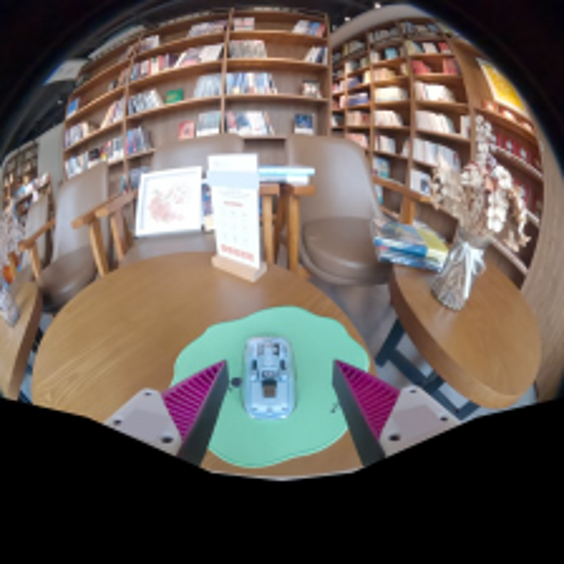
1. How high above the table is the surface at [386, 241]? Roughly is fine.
4 cm
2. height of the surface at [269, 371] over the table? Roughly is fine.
2 cm
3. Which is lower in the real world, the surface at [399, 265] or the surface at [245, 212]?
the surface at [399, 265]
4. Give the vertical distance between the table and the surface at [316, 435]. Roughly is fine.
0 cm
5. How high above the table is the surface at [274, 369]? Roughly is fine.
2 cm
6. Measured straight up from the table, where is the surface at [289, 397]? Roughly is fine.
2 cm
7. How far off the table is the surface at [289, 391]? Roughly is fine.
2 cm
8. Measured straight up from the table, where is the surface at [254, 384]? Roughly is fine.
2 cm
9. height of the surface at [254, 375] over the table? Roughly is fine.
2 cm
